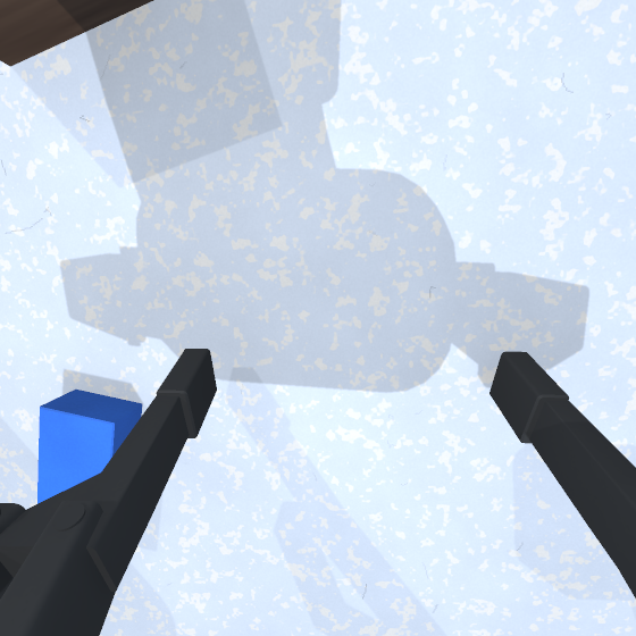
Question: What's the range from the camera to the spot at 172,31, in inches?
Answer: Roughly 4.1 inches.

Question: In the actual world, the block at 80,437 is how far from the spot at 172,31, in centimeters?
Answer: About 13.4 centimeters apart.

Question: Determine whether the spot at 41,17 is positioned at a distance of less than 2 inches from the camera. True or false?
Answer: False

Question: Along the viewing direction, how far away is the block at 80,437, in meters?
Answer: Depth: 0.114 meters.

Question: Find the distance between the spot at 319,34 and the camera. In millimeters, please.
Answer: The spot at 319,34 sits about 100 millimeters away.

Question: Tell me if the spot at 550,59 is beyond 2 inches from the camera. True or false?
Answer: True

